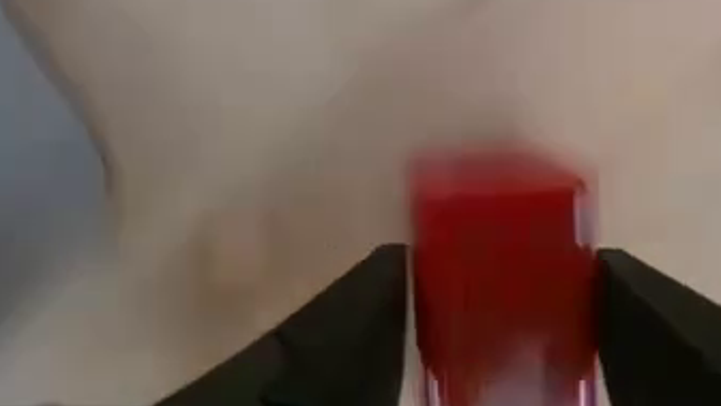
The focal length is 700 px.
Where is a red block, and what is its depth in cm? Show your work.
Location: (501, 308)
Opposite edges: (418, 343), (592, 341)
Apparent size = √((592 - 418)² + (343 - 341)²) = 174 px
Physical size ≈ 2.5 cm
Depth = focal length × physical size / apparent size = 700 × 2.5 / 174 = 10.1 cm
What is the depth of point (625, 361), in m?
0.09
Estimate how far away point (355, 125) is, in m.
0.14
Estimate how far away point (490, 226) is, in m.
0.10
